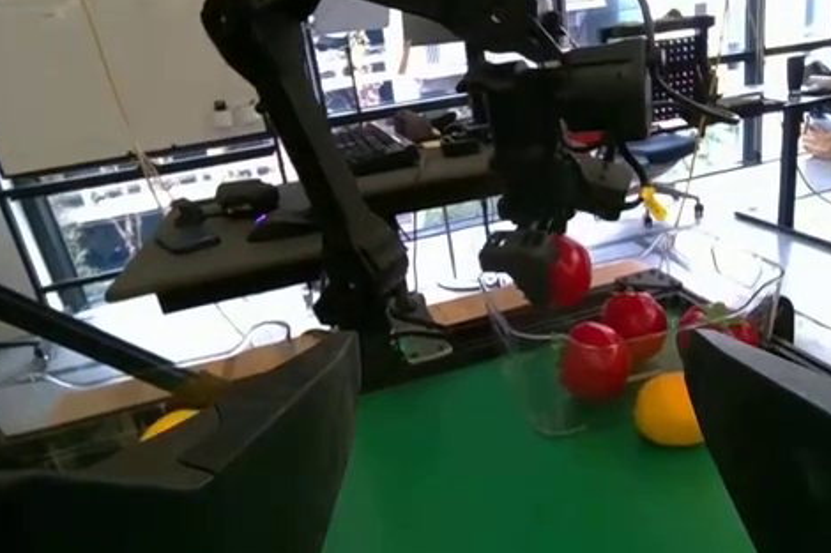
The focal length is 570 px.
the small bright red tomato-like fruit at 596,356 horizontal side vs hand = Right
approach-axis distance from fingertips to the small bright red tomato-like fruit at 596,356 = 33.1 centimeters
